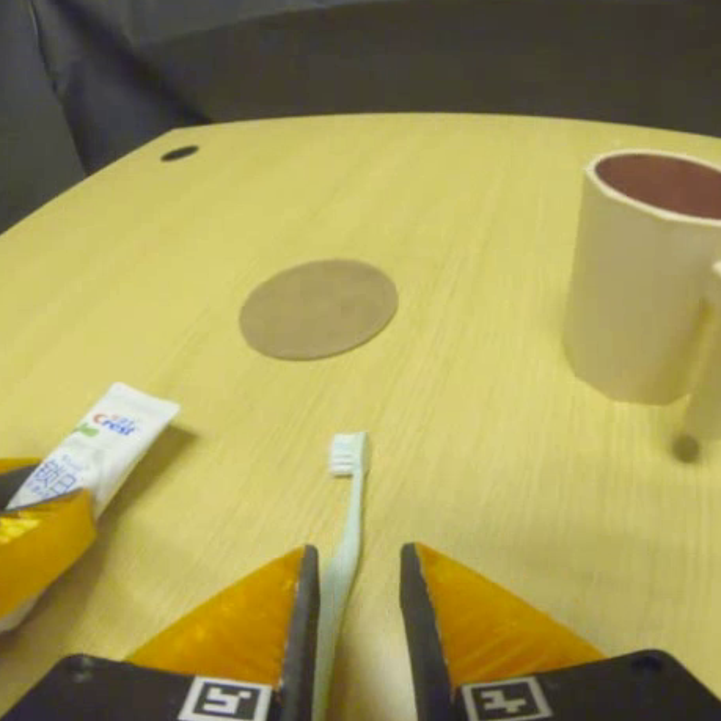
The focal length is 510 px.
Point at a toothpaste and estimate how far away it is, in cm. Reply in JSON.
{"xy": [112, 439], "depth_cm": 18.6}
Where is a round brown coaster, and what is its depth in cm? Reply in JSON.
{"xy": [321, 305], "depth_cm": 28.8}
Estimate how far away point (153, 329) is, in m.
0.294
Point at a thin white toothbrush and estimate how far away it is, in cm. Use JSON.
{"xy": [349, 446], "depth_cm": 20.1}
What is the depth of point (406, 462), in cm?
19.5
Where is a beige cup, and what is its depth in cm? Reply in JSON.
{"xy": [684, 292], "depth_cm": 15.2}
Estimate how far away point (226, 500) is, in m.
0.189
